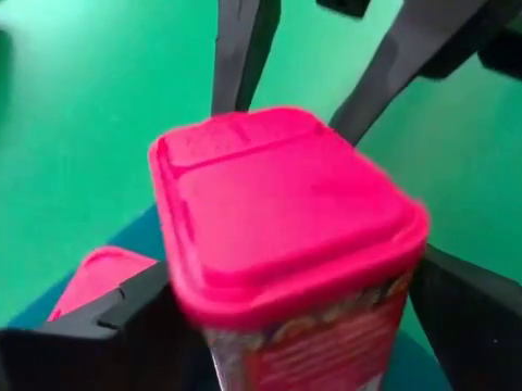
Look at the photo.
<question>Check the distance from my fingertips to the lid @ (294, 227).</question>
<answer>44 mm</answer>
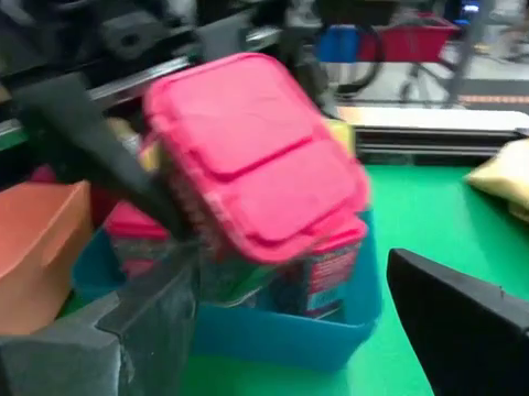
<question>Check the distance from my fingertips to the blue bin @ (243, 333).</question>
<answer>127 mm</answer>
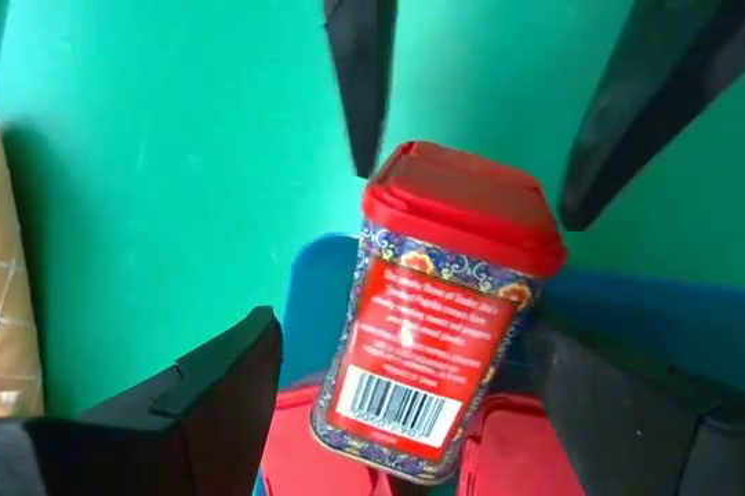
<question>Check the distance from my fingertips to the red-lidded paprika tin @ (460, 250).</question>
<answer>27 mm</answer>
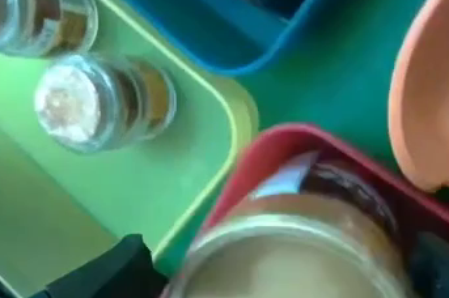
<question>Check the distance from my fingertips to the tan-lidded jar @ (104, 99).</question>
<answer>100 mm</answer>
